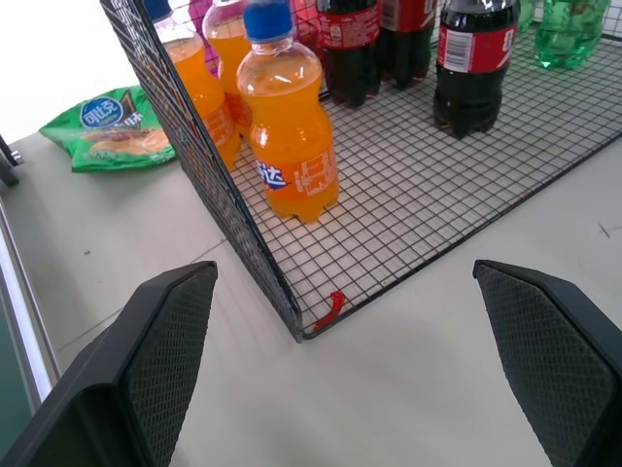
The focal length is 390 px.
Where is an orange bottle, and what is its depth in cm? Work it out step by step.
Position in the image: (279, 75)
Opposite edges: (252, 115), (320, 104)
Size in the image = √((320 - 252)² + (115 - 104)²) = 69 px
Real size ≈ 4.6 cm
Distance from the camera = focal length × real size / size in the image = 390 × 4.6 / 69 = 26.0 cm
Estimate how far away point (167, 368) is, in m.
0.07
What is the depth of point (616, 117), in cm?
34.3
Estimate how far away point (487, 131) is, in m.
0.36
